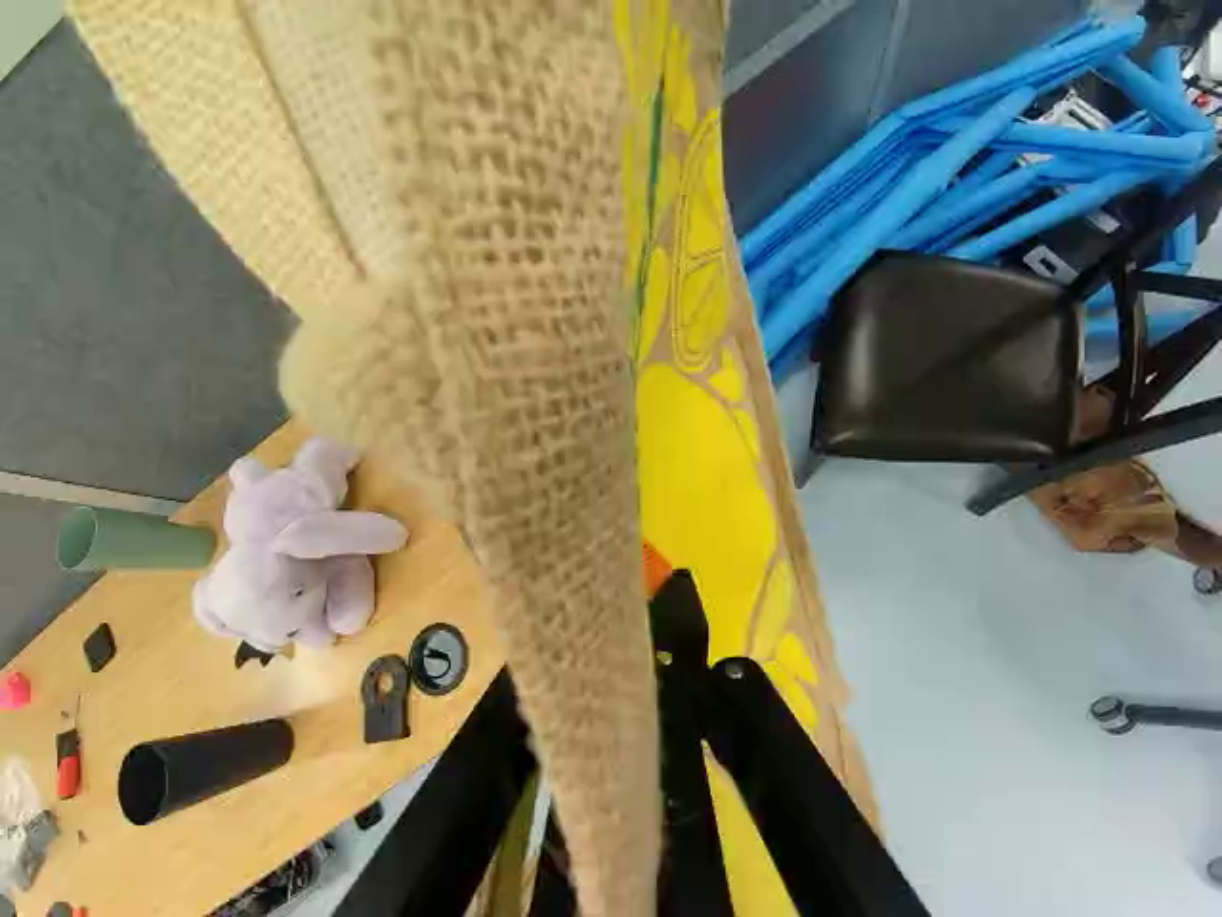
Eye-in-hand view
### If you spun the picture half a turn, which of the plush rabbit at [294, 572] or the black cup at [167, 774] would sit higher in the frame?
the black cup

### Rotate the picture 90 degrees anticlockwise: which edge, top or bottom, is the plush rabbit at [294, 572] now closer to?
bottom

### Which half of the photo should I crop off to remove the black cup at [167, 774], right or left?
left

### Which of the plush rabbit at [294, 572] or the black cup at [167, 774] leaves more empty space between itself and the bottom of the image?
the plush rabbit

